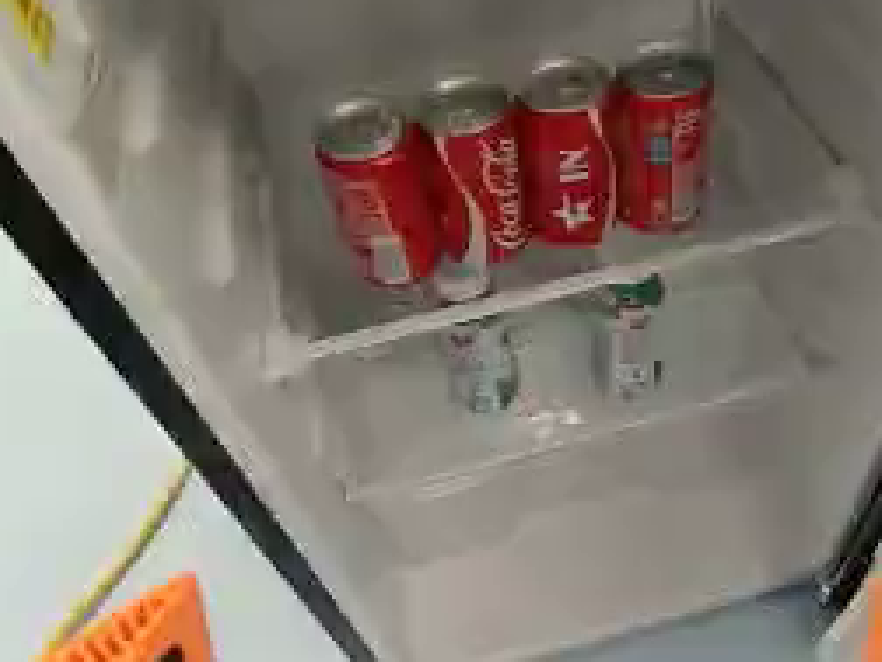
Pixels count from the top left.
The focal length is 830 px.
Input: Hey, how wide's the red can located at x=376, y=159?
[A] 6 cm [B] 12 cm
Output: A
Input: How far does the red can located at x=376, y=159 extend at its longest?
[A] 5 cm [B] 11 cm [C] 2 cm
Output: B
Input: Depth of the red can located at x=376, y=159 from the viewer?
[A] 45 cm [B] 68 cm
Output: A
